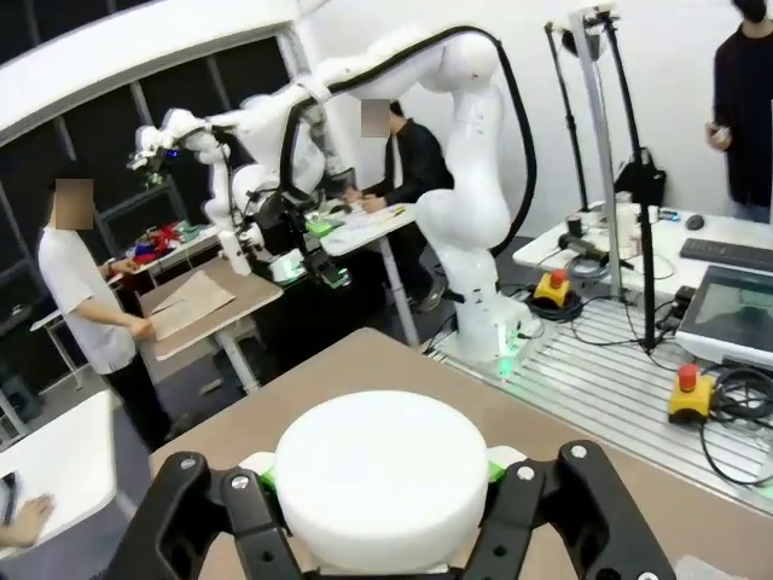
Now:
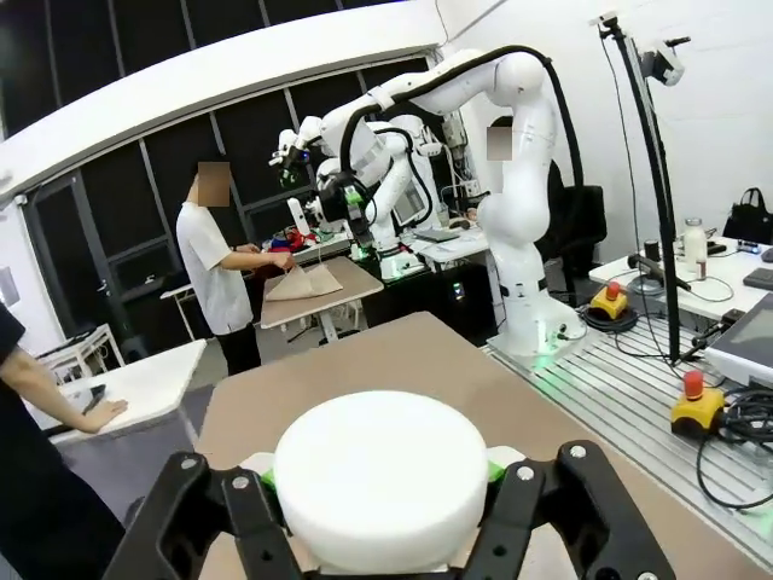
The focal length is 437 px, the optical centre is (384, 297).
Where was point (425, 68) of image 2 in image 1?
[277, 47]
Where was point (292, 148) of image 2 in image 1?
[160, 147]
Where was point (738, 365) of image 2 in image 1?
[713, 346]
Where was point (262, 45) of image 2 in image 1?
[110, 37]
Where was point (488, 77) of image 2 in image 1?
[433, 62]
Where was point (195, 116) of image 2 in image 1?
[41, 124]
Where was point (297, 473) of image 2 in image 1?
on the gripper
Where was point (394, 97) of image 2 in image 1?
[330, 87]
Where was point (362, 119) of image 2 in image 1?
[299, 117]
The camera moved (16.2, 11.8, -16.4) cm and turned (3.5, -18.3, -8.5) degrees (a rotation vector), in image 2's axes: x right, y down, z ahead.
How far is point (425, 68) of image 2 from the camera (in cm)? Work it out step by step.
Match in image 1: (277, 47)
Lens distortion: too large to triangulate
Depth ≈ 502.6 cm
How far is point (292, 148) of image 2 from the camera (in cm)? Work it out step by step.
Match in image 1: (160, 147)
Lens distortion: too large to triangulate
Depth ≈ 216.9 cm
